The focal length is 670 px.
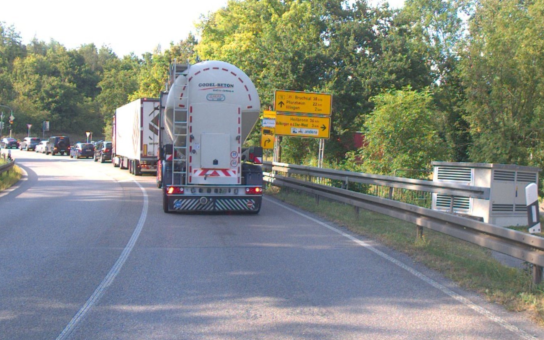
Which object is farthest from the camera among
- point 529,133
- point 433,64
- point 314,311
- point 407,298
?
point 433,64

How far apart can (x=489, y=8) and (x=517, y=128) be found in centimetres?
2643

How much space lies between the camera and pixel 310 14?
39.7 m

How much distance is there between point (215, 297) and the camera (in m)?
7.36

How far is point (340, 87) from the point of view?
3733cm

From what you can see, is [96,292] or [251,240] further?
[251,240]

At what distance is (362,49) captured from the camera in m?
39.5

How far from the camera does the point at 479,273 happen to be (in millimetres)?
8706

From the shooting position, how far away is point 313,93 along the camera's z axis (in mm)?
31709

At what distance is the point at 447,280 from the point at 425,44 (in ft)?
137

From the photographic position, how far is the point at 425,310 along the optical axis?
6930mm

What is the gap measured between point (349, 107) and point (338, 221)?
76.0 feet

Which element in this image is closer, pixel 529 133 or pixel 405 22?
pixel 529 133

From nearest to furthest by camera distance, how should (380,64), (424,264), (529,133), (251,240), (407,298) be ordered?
(407,298) < (424,264) < (251,240) < (529,133) < (380,64)

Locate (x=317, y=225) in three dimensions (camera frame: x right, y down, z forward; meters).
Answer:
(1.01, 1.17, 14.88)

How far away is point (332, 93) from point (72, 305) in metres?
29.9

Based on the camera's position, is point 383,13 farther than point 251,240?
Yes

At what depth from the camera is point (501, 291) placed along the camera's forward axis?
7541 mm

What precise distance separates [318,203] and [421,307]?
1240 centimetres

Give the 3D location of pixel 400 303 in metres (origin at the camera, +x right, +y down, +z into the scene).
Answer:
(1.35, 1.34, 7.12)

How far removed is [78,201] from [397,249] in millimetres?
12121

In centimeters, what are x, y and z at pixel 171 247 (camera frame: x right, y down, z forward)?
(-166, 121, 1108)

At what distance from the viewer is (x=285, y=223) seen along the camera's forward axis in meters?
15.5
